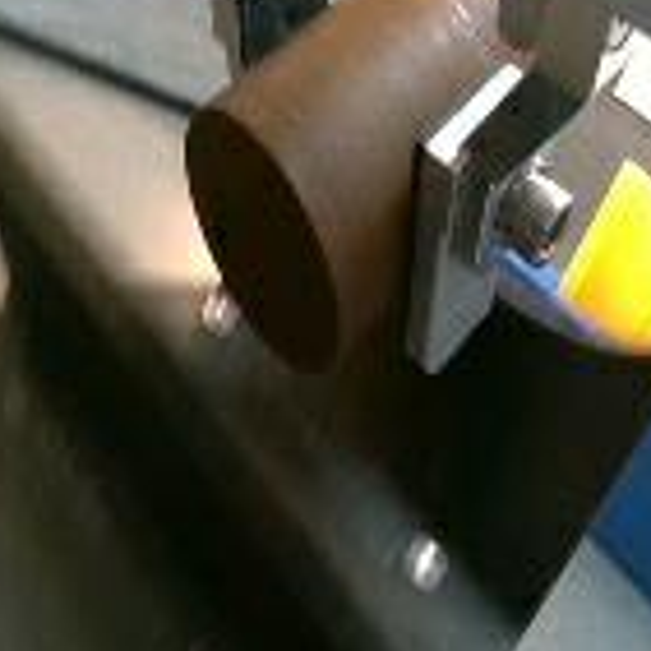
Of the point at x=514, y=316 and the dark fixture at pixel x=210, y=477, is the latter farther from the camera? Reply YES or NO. NO
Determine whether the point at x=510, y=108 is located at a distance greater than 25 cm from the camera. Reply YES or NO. NO
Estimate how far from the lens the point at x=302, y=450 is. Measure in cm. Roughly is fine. About 18 cm from the camera.
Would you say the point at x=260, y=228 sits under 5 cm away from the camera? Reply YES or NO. NO
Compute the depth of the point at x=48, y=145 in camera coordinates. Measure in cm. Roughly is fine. Approximately 25 cm.
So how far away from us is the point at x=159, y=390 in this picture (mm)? About 106 mm from the camera.
